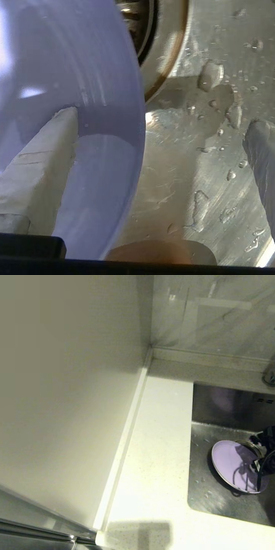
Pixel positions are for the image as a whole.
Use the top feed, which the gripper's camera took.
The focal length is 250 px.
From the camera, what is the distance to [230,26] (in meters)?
0.145

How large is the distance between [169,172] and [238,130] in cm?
5.8

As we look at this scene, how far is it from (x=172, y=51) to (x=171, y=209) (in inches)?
4.32

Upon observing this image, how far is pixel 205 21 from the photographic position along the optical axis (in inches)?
5.50

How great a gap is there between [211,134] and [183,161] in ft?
0.089

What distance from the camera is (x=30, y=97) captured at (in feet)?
0.425

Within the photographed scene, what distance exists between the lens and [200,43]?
0.473 ft

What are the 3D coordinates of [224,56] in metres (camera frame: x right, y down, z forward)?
(0.054, -0.051, 0.152)

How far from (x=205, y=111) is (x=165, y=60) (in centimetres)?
4.5

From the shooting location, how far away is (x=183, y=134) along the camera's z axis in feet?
0.538

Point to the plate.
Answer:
[7, 76]

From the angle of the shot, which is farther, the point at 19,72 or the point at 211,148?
the point at 211,148

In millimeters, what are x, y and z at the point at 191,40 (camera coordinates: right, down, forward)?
(31, -56, 142)

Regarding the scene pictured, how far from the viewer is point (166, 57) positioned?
0.142m

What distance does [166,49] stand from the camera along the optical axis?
0.141 metres

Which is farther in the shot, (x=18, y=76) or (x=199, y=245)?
(x=199, y=245)

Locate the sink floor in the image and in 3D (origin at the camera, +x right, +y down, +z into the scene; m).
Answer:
[210,76], at (0.046, -0.039, 0.155)

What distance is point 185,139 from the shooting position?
165mm
